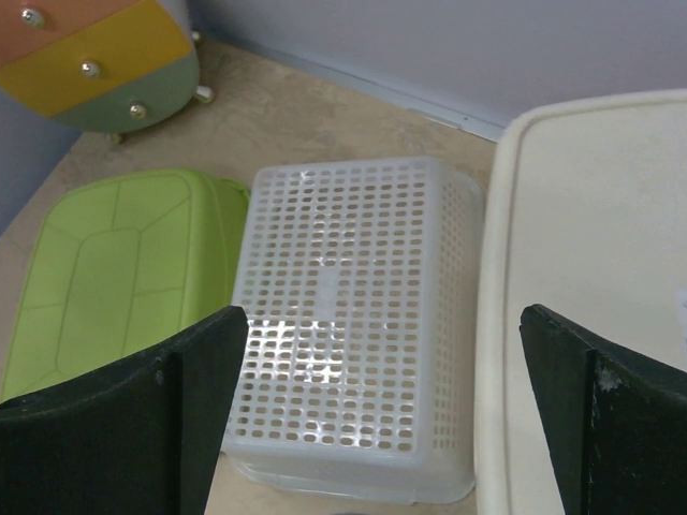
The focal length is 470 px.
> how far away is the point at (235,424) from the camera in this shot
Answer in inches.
15.9 inches
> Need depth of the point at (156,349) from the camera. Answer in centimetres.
10.9 centimetres
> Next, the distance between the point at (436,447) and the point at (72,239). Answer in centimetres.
47.6 centimetres
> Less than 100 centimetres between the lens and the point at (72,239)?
Yes
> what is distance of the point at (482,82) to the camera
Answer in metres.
0.507 metres
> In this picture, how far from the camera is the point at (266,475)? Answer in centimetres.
47.9 centimetres
